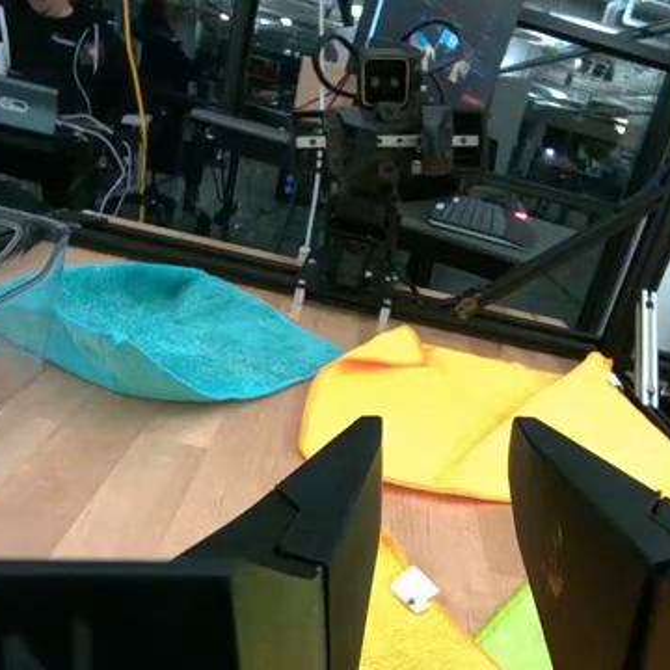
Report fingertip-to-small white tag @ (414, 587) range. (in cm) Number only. 24.9
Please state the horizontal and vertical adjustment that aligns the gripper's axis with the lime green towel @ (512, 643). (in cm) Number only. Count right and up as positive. [5.0, -19.7]
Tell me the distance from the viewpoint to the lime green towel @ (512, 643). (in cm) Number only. 31.0
